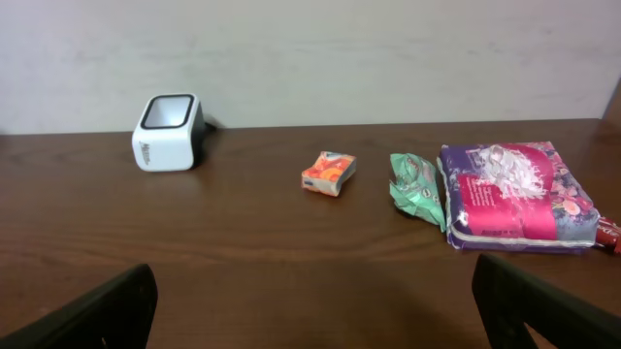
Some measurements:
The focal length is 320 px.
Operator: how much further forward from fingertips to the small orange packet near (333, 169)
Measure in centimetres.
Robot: 30.7 cm
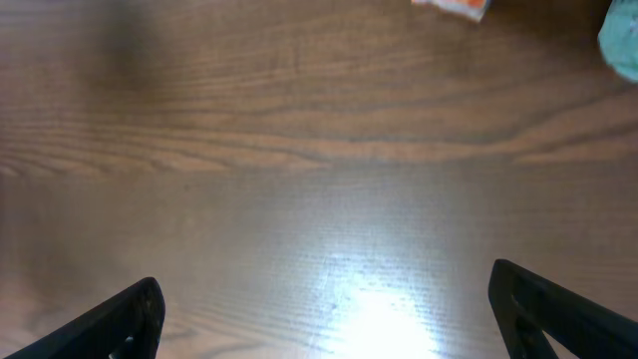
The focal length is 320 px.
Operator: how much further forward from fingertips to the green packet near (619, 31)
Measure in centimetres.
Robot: 12.8 cm
